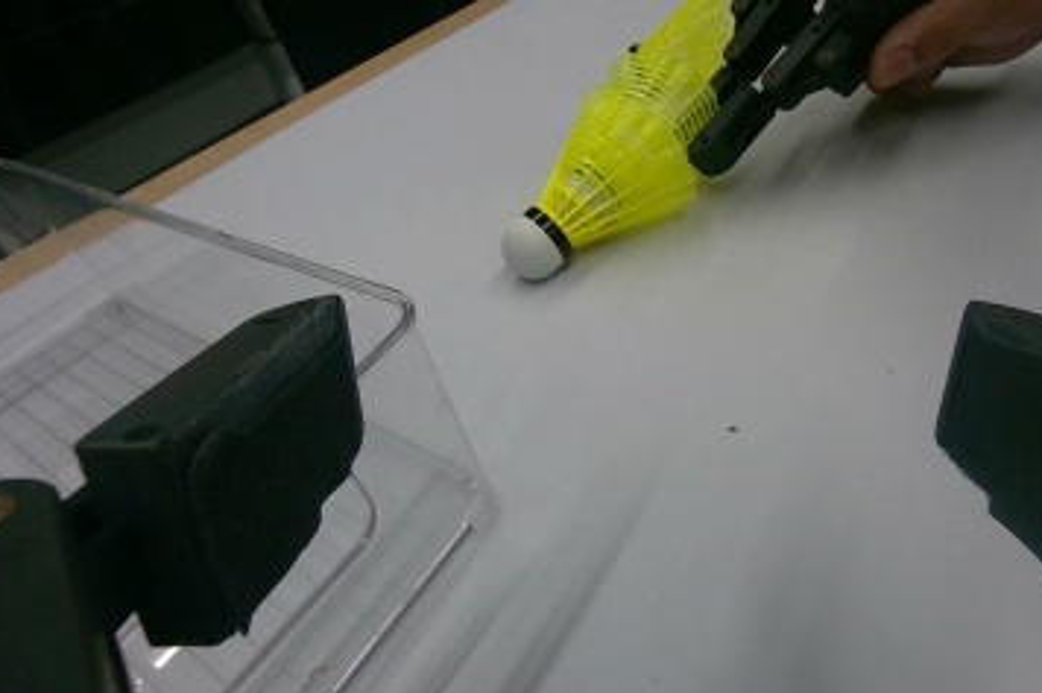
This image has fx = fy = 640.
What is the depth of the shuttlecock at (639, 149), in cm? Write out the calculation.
Physical span ≈ 5.8 cm
Opposite edges: (579, 112), (694, 183)
Span in the image = √((694 - 579)² + (183 - 112)²) = 135 px
Depth = focal length × physical span / span in the image = 640 × 5.8 / 135 = 27.5 cm
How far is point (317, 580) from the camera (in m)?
0.19
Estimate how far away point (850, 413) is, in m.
0.20
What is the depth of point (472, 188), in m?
0.34
